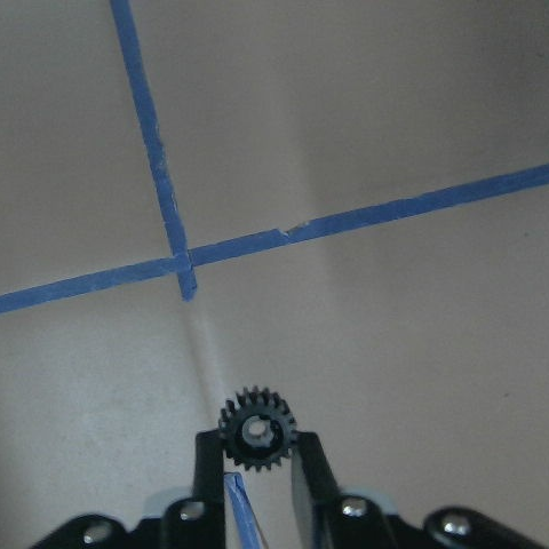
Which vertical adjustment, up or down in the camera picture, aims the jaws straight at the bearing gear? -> up
